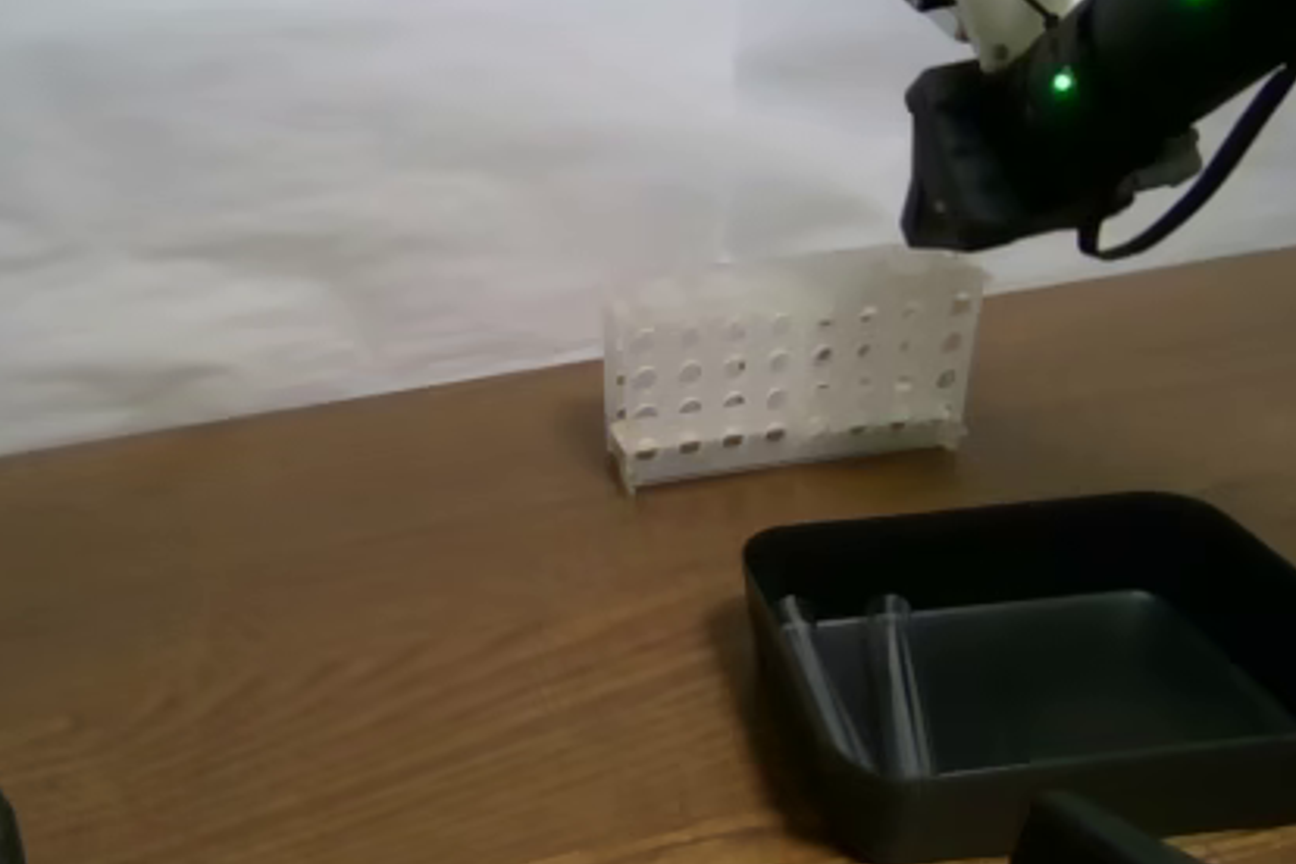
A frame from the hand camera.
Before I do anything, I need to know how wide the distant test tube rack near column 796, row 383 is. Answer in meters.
~0.104m.
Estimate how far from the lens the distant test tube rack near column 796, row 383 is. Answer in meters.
~0.495m.
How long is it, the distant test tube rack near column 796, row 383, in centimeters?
~18.6cm.
